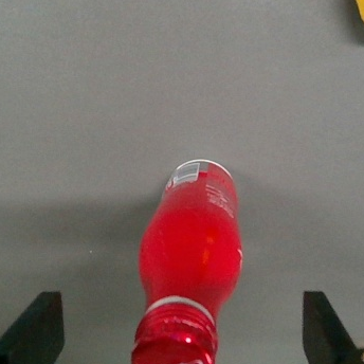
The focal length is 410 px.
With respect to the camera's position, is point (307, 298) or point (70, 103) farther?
point (70, 103)

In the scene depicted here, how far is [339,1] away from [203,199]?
177mm

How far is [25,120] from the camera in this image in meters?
0.30

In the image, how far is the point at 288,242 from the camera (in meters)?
0.32

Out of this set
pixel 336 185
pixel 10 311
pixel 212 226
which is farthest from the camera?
pixel 10 311

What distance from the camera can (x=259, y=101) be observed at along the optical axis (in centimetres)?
29.0

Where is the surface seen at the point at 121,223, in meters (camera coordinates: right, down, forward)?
(-0.047, 0.032, 0.321)

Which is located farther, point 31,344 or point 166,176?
point 166,176

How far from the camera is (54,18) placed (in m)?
0.28

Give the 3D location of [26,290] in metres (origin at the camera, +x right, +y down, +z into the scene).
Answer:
(-0.126, 0.087, 0.340)

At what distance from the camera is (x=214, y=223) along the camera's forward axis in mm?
181

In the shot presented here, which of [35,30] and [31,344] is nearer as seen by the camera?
[31,344]

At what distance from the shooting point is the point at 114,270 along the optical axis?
331 millimetres

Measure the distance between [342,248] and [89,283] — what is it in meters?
0.20

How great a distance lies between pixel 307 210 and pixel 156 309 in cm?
20.7

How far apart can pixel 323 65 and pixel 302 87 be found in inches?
0.82

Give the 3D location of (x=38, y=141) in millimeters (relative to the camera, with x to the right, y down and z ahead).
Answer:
(-106, -31, 307)

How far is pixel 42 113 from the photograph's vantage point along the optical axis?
30.1cm

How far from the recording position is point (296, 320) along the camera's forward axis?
1.100ft

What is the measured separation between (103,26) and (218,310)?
21.4cm

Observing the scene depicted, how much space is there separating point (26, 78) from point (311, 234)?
0.24m

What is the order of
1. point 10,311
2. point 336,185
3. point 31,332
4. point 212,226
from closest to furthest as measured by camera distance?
point 31,332 → point 212,226 → point 336,185 → point 10,311

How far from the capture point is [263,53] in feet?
0.92
